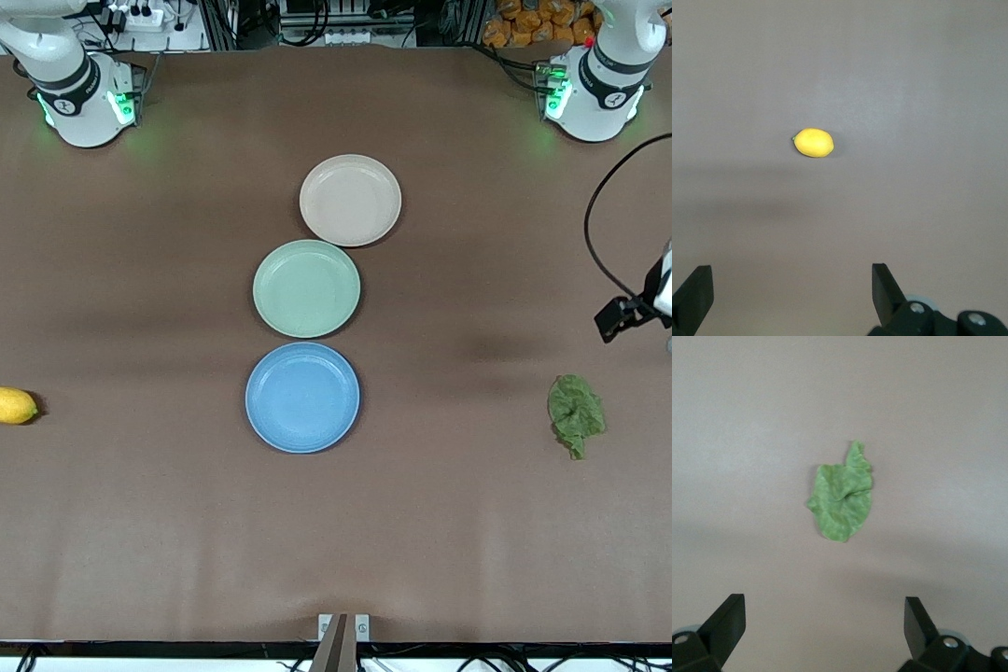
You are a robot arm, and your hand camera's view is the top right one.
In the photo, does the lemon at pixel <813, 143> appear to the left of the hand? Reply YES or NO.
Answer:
NO
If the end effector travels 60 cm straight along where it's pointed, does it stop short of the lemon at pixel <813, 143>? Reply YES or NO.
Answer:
NO
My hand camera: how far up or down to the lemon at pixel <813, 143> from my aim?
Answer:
6.6 cm up
